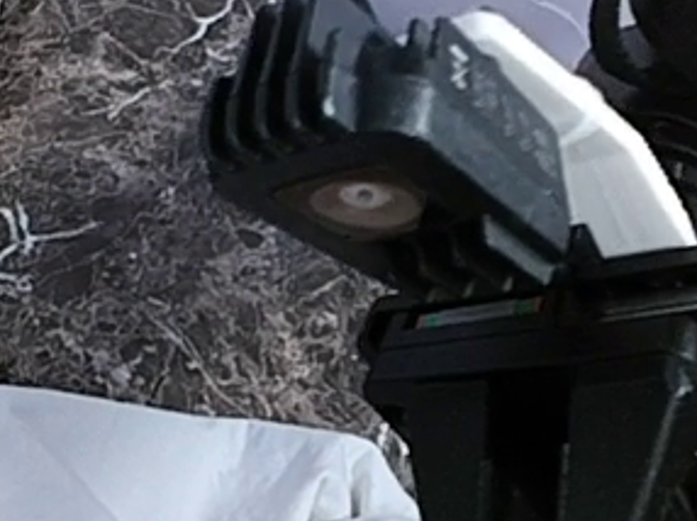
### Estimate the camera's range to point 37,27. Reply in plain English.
Roughly 53.3 centimeters.

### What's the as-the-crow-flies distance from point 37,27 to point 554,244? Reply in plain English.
It comes to 49.2 centimeters.

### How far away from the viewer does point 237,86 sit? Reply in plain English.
About 11.3 centimeters.

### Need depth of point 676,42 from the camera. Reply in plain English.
18.4 centimeters or so.

